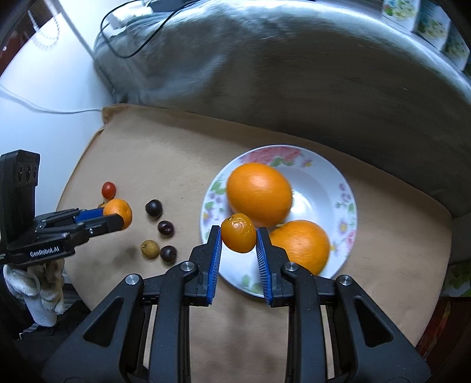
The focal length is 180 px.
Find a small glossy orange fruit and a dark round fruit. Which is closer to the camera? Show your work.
Small glossy orange fruit: pixel (238, 229), depth: about 11.4 cm
Dark round fruit: pixel (154, 210), depth: about 24.2 cm
Comparison: 11.4 < 24.2
Closer: small glossy orange fruit
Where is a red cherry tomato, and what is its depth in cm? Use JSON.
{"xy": [108, 189], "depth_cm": 27.8}
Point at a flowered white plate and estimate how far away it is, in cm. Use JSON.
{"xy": [323, 196], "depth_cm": 20.3}
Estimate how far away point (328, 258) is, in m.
0.139
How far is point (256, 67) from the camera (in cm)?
15.4
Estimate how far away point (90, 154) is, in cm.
36.5
